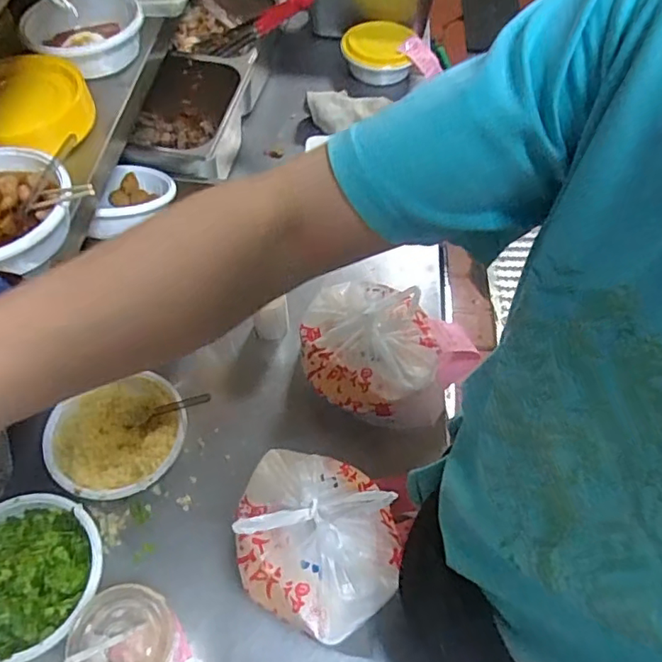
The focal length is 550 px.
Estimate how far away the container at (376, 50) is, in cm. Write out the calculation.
Edge pixels: (343, 35), (412, 35)
Real size ≈ 15.0 cm
Apparent size = 412 − 343 = 69 px
Distance from the camera = focal length × real size ÷ apparent size = 550 × 15.0 ÷ 69 = 119.6 cm
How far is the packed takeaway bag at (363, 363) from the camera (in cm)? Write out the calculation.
Edge pixels: (371, 283), (371, 422)
Real size ≈ 18.2 cm
Apparent size = 422 − 283 = 139 px
Distance from the camera = focal length × real size ÷ apparent size = 550 × 18.2 ÷ 139 = 72.0 cm
